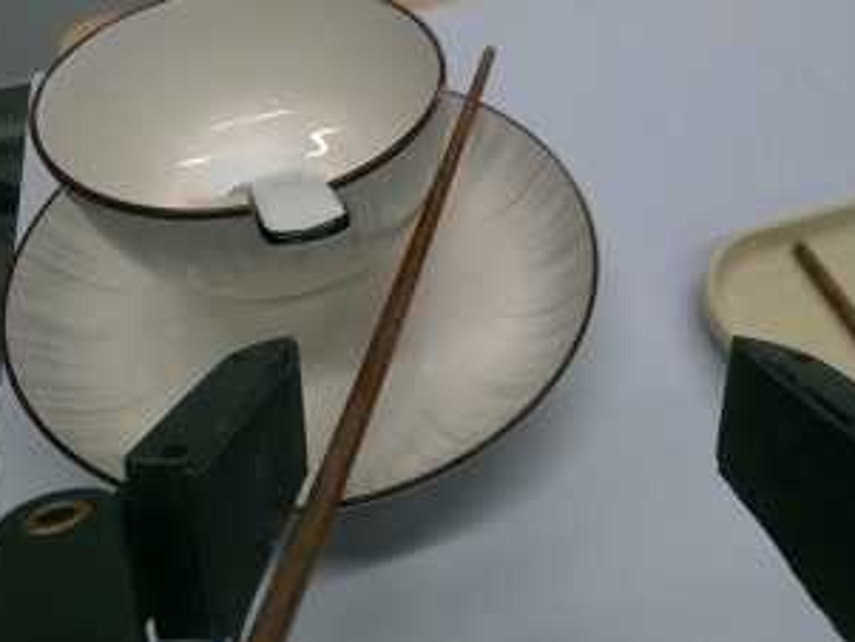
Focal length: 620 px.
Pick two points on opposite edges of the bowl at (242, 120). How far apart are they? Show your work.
True span ≈ 10.7 cm
Opposite edges: (38, 149), (441, 149)
Span in the image = 441 − 38 = 403 px
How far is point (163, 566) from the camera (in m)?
0.07
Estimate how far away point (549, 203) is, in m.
0.22
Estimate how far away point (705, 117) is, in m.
0.28
